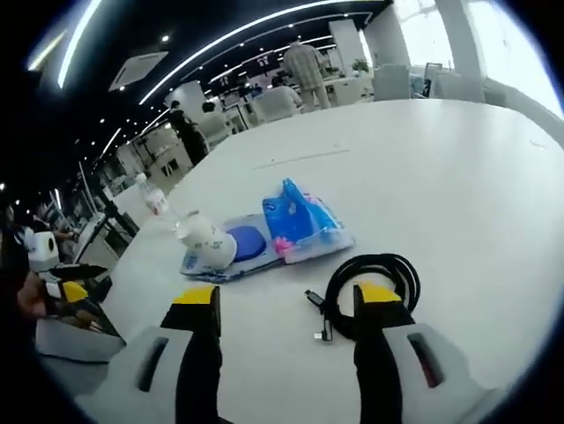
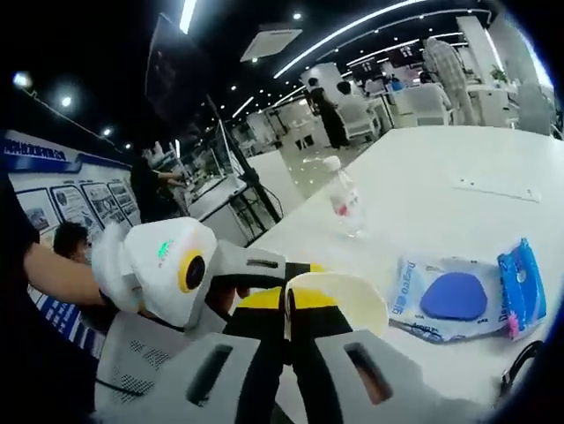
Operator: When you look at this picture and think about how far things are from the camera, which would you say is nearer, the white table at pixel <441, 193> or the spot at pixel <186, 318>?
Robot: the spot at pixel <186, 318>
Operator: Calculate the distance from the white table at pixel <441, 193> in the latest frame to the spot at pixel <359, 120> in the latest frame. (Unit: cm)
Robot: roughly 274.3 centimetres
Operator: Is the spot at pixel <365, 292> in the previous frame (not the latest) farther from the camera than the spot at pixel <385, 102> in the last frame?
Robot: no
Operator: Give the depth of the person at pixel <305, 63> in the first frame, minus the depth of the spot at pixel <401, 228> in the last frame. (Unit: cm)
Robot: 156.7 centimetres
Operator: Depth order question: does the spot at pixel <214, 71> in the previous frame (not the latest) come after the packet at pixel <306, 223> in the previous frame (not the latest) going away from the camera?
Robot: yes
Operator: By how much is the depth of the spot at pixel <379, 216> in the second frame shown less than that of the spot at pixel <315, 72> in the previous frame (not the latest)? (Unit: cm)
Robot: 158.6 centimetres
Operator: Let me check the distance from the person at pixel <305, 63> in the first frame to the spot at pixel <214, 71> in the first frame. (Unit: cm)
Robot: roughly 392.9 centimetres
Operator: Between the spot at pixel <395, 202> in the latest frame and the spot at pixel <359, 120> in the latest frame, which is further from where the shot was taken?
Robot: the spot at pixel <359, 120> in the latest frame
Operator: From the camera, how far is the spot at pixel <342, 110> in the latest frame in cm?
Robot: roughly 268.9 centimetres
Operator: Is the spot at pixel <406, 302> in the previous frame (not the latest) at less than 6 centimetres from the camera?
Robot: no
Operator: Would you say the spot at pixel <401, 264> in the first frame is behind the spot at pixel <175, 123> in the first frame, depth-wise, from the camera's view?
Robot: no
